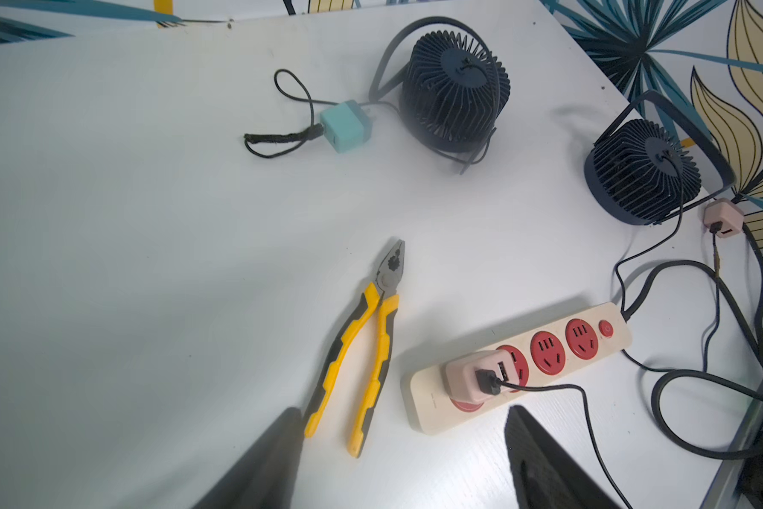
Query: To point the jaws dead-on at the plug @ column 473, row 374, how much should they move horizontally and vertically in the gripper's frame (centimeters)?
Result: 4.8 centimeters to the right, then 6.8 centimeters down
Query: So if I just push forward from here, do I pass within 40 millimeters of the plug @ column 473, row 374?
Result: no
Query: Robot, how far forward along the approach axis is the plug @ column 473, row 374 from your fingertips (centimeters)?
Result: 7.7 centimeters
